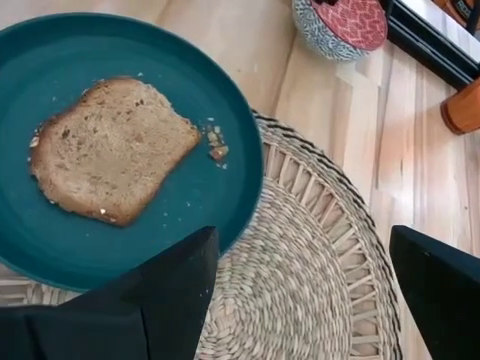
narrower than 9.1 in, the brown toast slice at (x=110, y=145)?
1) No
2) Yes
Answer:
2
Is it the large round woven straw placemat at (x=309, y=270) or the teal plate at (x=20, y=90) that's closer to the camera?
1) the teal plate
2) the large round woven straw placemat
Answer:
1
